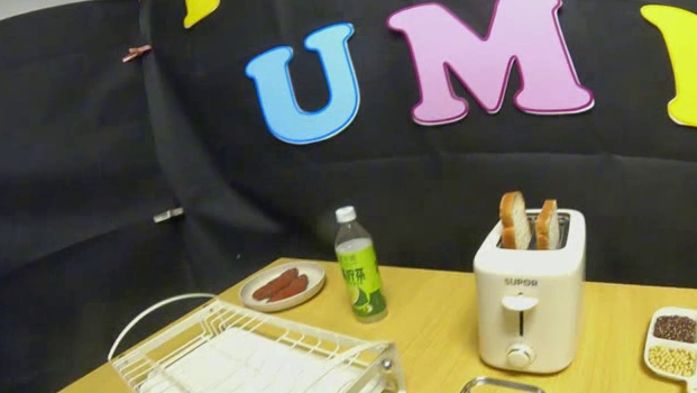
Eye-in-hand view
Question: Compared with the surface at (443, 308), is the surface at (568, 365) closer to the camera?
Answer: Yes

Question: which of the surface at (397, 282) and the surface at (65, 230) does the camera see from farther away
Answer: surface at (65, 230)

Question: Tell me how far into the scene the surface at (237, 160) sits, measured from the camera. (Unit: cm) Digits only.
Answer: 102.1

